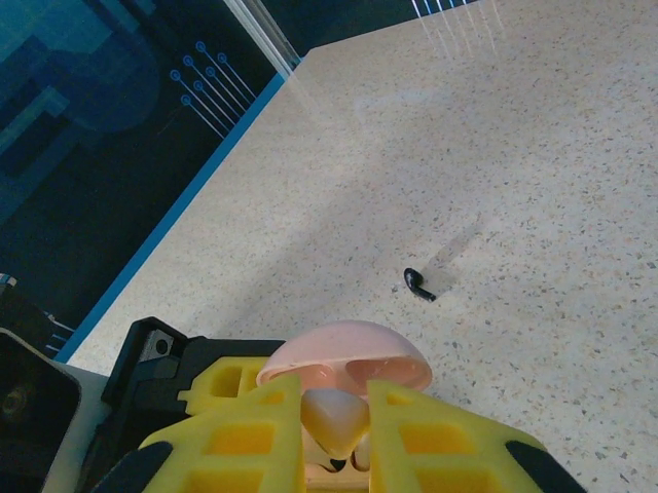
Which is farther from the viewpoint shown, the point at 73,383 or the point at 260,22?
the point at 260,22

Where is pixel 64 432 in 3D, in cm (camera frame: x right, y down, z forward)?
(-7.3, 5.0, 11.0)

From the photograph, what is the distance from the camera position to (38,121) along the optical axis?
23.02 inches

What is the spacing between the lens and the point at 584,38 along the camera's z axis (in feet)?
1.227

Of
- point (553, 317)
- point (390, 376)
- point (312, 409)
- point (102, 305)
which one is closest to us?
point (312, 409)

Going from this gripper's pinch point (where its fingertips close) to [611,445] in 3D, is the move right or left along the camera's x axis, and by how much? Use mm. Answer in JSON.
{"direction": "right", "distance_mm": 138}

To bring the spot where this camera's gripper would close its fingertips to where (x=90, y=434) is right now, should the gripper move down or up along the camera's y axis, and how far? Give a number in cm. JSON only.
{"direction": "down", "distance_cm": 2.8}

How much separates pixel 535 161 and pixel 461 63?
20.2 centimetres

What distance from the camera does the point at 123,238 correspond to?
0.691 metres

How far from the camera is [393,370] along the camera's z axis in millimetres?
104

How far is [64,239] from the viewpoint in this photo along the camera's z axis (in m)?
0.631

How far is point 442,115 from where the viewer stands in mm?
426

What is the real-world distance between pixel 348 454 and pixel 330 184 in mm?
404

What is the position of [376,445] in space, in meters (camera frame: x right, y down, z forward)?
(0.007, 0.031, 0.063)

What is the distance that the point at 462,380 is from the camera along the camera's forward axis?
257 millimetres

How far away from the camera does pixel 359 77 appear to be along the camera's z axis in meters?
0.588

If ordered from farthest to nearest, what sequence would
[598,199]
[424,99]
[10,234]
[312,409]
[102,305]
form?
[102,305] → [10,234] → [424,99] → [598,199] → [312,409]

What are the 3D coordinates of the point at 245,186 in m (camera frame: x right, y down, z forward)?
(-0.125, -0.094, 0.590)

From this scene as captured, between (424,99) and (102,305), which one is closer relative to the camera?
(424,99)

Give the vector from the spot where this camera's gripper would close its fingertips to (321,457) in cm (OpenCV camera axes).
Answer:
(-0.4, 1.6, 0.5)

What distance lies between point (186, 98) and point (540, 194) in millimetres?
636

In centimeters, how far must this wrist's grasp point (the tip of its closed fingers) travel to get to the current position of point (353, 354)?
1.3

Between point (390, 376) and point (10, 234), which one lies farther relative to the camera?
point (10, 234)

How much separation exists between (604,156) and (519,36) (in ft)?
0.702

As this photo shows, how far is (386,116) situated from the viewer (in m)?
0.487

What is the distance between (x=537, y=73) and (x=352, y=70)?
0.307m

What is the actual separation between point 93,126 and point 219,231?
0.954 feet
